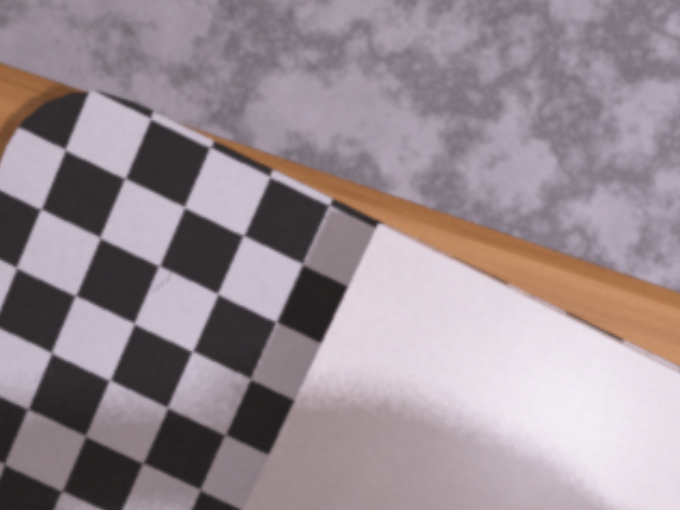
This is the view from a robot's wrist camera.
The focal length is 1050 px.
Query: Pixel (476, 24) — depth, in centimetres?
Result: Somewhere near 91 cm.
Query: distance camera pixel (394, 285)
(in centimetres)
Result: About 13 cm from the camera.
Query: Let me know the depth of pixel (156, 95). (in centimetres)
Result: That's 96 cm.
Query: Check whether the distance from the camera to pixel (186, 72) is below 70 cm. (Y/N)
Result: N.
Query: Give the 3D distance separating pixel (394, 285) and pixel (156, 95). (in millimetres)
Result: 855 mm
